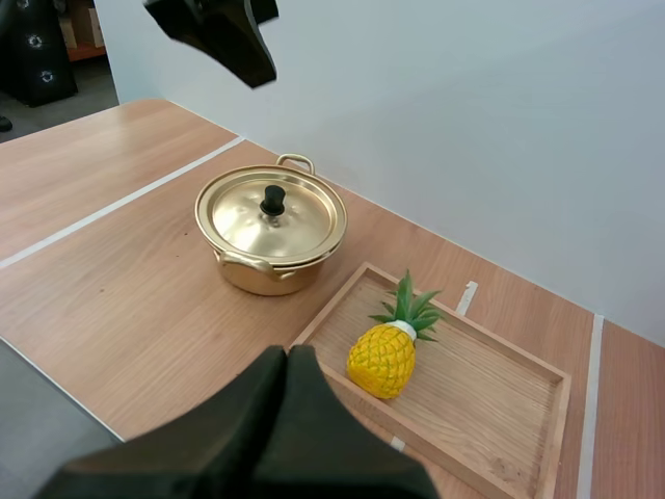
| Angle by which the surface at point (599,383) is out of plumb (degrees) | 90 degrees |
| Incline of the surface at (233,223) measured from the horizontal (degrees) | 10 degrees |
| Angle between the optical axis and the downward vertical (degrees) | 47 degrees |
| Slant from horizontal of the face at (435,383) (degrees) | 1 degree |
